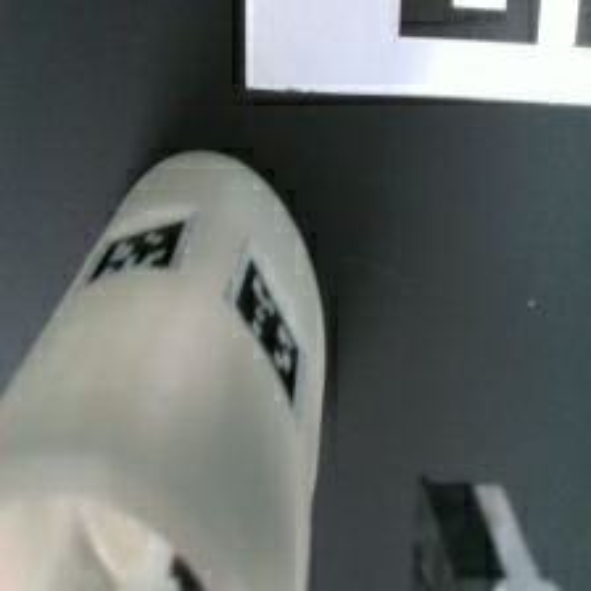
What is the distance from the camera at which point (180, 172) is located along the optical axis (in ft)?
0.448

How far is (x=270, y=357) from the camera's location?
0.098m

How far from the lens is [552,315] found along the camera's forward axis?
0.524 feet

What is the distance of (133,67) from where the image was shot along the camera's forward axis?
0.146m

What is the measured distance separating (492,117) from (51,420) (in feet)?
0.472

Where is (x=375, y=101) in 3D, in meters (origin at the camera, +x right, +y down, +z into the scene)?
(0.027, -0.038, 0.148)

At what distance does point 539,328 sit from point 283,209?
0.332ft

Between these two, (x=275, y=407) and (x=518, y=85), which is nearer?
(x=275, y=407)

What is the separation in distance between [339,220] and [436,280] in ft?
0.129

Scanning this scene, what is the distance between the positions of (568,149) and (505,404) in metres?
0.058

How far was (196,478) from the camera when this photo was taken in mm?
67

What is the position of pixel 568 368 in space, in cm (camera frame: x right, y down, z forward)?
(10.5, 1.7, 16.3)

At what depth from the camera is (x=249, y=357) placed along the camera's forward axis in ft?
0.296

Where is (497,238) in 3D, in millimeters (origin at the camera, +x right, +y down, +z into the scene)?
(73, -11, 155)

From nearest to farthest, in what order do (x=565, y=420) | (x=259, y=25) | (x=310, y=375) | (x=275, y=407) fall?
(x=275, y=407) → (x=310, y=375) → (x=259, y=25) → (x=565, y=420)

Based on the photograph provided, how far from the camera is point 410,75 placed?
147 mm

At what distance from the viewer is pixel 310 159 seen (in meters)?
0.151

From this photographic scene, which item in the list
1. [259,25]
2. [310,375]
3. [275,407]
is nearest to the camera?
[275,407]

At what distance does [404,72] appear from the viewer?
0.481 ft

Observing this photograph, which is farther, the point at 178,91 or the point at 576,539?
the point at 576,539

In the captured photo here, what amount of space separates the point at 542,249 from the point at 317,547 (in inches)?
4.29
